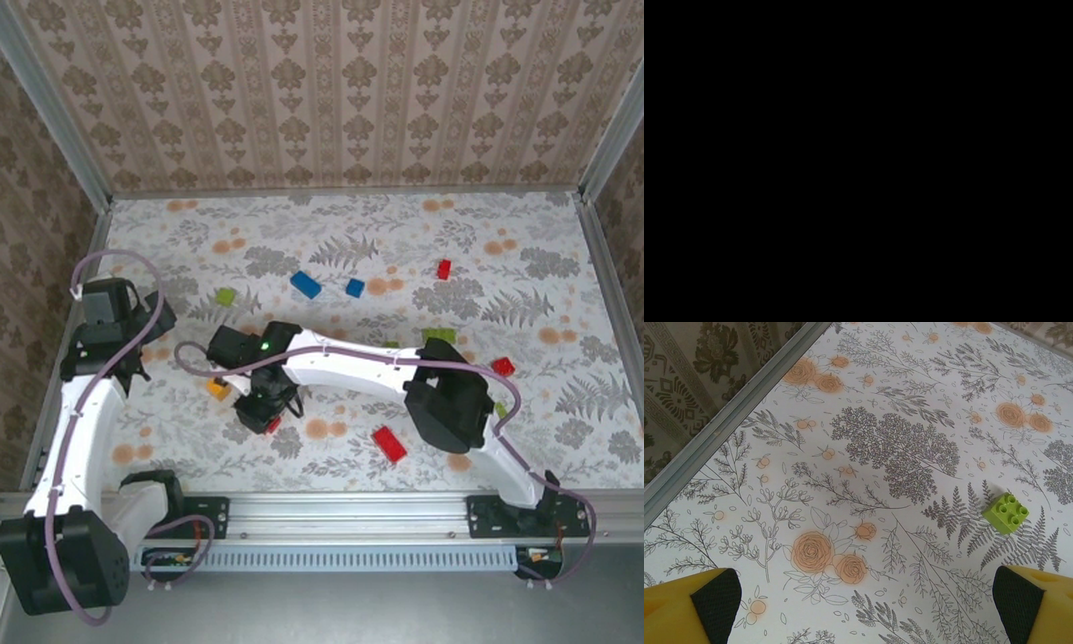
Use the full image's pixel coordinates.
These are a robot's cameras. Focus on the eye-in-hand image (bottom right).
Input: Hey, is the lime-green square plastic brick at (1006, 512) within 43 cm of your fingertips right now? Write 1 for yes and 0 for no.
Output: 1
